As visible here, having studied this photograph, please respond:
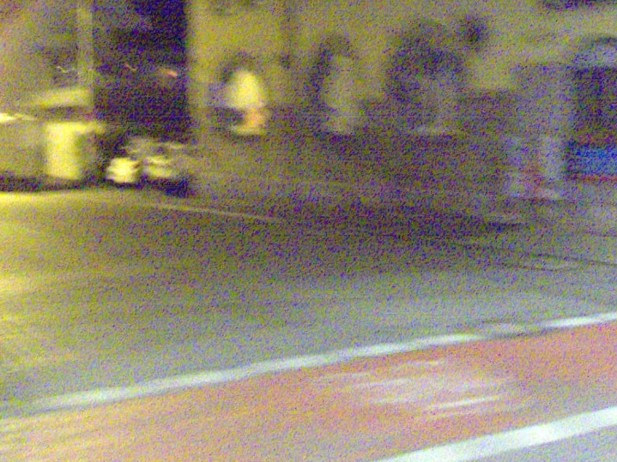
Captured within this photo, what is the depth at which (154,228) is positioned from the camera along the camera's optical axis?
612 inches

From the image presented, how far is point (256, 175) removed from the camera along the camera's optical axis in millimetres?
22407

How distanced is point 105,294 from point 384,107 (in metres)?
9.59

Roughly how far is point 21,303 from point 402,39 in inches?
401

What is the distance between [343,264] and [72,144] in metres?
23.6

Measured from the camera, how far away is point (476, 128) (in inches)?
604

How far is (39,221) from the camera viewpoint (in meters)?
17.3

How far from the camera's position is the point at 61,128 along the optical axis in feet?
129

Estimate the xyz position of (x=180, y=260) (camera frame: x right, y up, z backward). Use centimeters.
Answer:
(-163, -35, -1157)

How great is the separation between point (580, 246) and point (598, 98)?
2996 millimetres

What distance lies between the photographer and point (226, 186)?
78.2ft

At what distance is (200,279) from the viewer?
32.7 feet

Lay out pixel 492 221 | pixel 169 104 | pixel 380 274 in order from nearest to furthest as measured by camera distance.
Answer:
pixel 380 274, pixel 492 221, pixel 169 104

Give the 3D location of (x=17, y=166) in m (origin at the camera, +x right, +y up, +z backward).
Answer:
(-10.00, 2.22, -31.28)

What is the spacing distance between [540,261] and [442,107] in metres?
6.59

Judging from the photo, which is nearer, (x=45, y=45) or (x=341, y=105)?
(x=341, y=105)

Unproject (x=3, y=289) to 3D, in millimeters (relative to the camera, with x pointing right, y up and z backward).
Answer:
(-3250, -583, -9873)

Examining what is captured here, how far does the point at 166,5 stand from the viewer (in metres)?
60.4

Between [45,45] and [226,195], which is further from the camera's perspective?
[45,45]

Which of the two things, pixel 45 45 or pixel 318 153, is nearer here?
pixel 318 153

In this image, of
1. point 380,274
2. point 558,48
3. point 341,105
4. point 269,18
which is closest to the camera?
point 380,274

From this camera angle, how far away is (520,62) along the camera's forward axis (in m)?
14.2

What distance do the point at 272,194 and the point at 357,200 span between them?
3.65 meters
